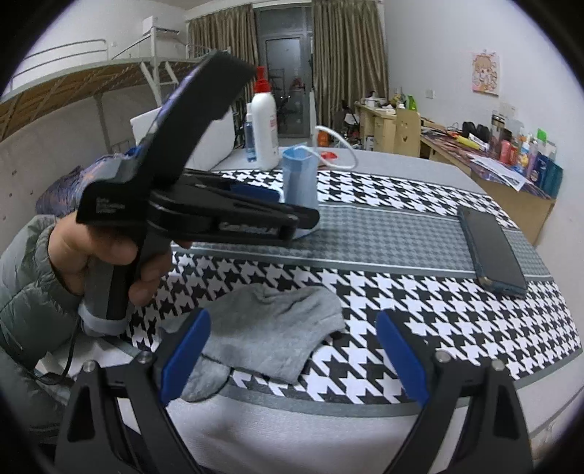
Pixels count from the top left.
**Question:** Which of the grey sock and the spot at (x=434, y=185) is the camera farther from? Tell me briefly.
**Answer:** Probably the spot at (x=434, y=185).

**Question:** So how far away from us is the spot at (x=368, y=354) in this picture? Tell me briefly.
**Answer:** Close to 5.1 in.

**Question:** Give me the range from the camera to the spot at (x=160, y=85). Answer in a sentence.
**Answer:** That's 55.7 in.

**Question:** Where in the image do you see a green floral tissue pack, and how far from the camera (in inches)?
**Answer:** I can't answer that: there isn't a green floral tissue pack in the photo.

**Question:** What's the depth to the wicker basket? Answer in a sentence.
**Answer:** I don't see any wicker basket in this image.

